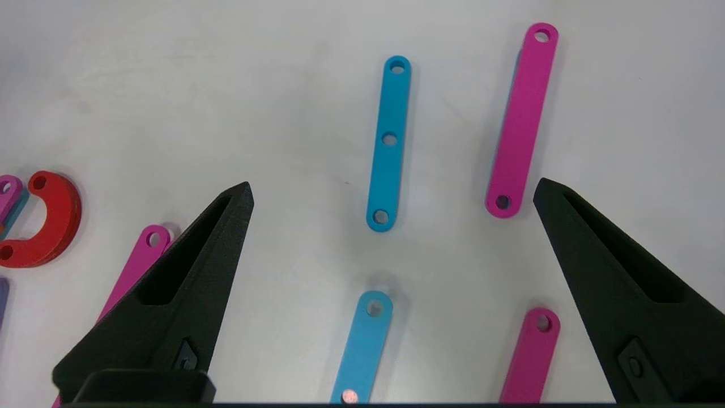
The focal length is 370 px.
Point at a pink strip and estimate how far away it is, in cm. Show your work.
Location: (504, 197)
Endpoints: (505, 116), (538, 124)
Span in pixels = √((538 − 505)² + (124 − 116)²) = 34 px
Actual span ≈ 2.0 cm
Depth = focal length × actual span ÷ span in pixels = 370 × 2.0 ÷ 34 = 21.8 cm
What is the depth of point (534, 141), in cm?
21.8
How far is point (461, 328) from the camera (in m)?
0.211
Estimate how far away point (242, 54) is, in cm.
26.7
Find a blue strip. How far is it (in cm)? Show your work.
Location: (386, 174)
Endpoints: (375, 142), (403, 145)
Span in pixels = √((403 − 375)² + (145 − 142)²) = 28 px
Actual span ≈ 1.8 cm
Depth = focal length × actual span ÷ span in pixels = 370 × 1.8 ÷ 28 = 23.8 cm
